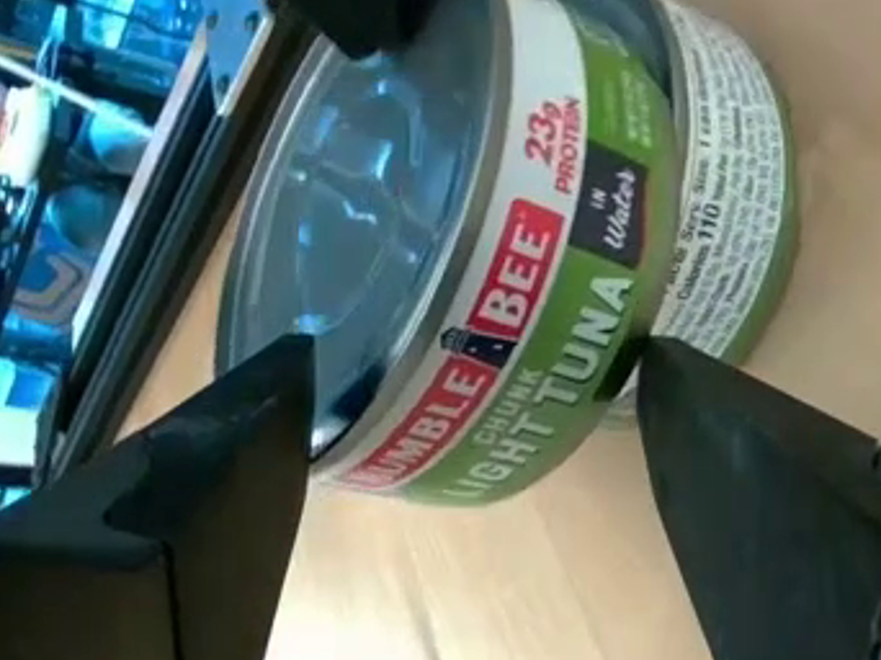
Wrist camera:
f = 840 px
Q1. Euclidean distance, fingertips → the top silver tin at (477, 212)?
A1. 2.2 cm.

